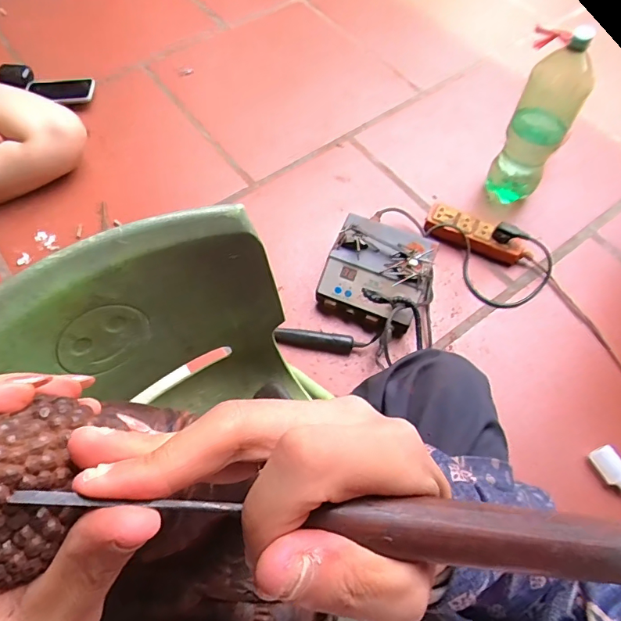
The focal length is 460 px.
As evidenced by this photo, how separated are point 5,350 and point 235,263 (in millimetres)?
172

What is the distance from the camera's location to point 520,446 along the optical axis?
2.471 feet

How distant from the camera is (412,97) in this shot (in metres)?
1.05

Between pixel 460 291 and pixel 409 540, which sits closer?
pixel 409 540

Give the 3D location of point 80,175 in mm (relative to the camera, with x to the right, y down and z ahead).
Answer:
(-485, -285, 968)

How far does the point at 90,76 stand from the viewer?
1058mm

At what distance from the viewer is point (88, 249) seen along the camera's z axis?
31.3cm

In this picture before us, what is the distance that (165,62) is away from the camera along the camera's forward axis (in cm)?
107.1

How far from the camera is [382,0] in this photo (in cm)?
120.4

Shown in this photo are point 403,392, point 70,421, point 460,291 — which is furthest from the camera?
point 460,291

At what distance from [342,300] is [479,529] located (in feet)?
2.18

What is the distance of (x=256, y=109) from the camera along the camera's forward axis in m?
1.03

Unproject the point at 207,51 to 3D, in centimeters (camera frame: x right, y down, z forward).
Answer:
(-24.5, -61.9, 109.3)

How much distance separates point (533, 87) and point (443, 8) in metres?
0.64

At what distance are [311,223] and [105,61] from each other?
2.174ft

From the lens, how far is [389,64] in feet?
3.65

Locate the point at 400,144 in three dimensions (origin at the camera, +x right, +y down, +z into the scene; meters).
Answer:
(0.200, -0.371, 1.021)

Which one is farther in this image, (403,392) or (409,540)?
(403,392)

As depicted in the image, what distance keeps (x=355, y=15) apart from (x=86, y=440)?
52.21 inches

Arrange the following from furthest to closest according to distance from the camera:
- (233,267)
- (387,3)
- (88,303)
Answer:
(387,3)
(233,267)
(88,303)

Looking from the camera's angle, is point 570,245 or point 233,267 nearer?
point 233,267

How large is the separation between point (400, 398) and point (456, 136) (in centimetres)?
70.6

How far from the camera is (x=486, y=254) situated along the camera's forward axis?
86.0 centimetres
